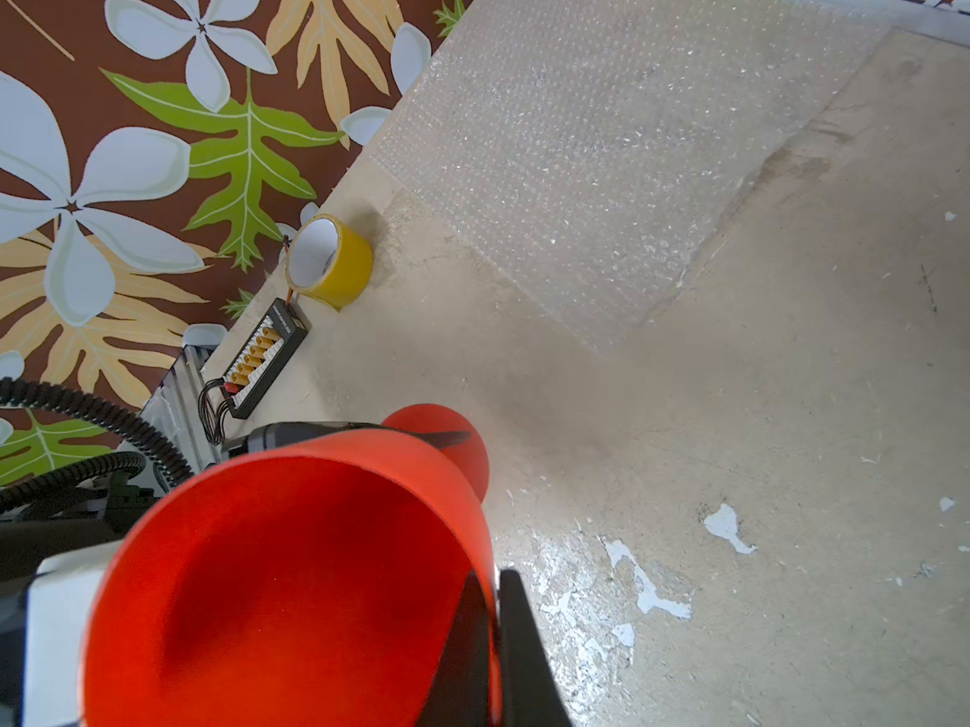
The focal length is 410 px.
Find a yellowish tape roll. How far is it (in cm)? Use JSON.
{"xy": [339, 261], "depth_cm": 44.0}
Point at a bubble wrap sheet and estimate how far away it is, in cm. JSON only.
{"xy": [582, 132], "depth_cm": 39.0}
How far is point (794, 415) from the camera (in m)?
0.27
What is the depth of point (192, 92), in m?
0.45
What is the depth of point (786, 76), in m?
0.32
